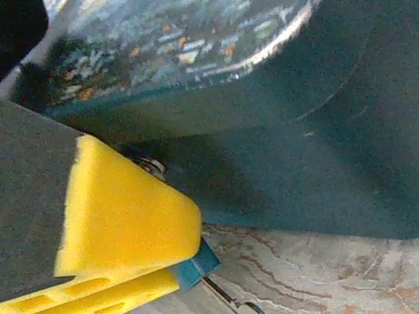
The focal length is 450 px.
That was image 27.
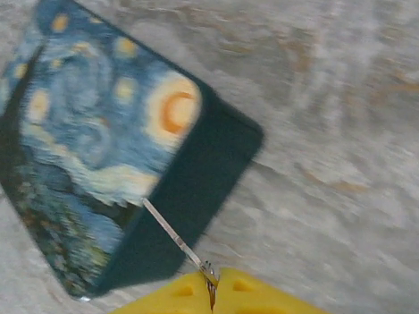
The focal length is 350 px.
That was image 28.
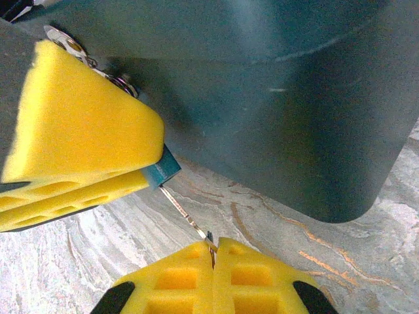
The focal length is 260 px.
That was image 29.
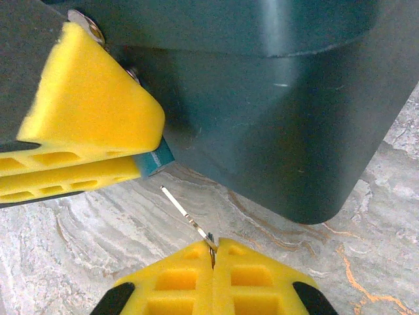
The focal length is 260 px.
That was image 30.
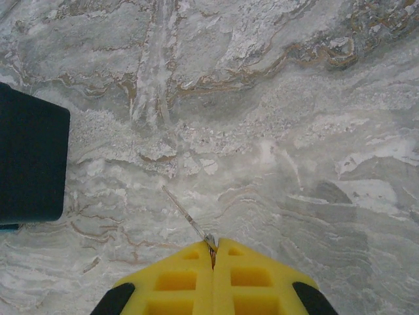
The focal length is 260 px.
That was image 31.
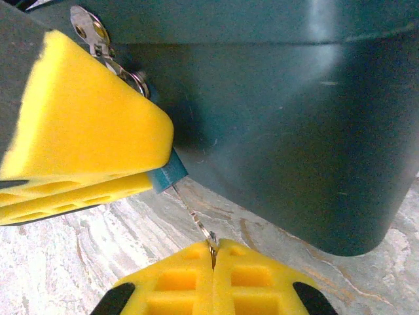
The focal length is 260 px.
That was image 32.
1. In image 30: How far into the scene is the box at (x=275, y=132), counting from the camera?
66 mm.
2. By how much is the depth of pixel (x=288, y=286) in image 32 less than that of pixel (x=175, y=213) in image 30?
98 mm.
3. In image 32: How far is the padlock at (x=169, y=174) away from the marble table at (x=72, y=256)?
159 mm.
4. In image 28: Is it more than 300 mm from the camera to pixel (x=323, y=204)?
No.
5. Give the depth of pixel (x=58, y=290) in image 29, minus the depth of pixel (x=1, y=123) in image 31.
-50 mm.
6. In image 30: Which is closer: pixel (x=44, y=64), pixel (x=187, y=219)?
Pixel (x=44, y=64).
